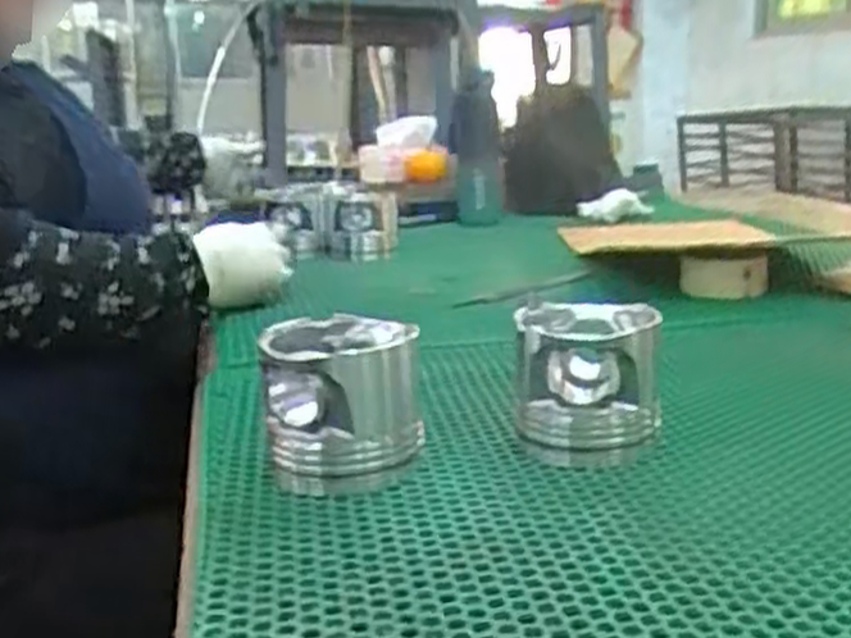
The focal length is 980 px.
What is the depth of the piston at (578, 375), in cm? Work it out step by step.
Edge pixels: (588, 302), (588, 469)
Real span ≈ 10.8 cm
Span in pixels = 469 - 302 = 167 px
Depth = focal length × real span / span in pixels = 980 × 10.8 / 167 = 63.4 cm
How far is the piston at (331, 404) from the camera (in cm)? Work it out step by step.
Edge pixels: (341, 313), (341, 494)
Real span ≈ 11.0 cm
Span in pixels = 494 - 313 = 181 px
Depth = focal length × real span / span in pixels = 980 × 11.0 / 181 = 59.6 cm
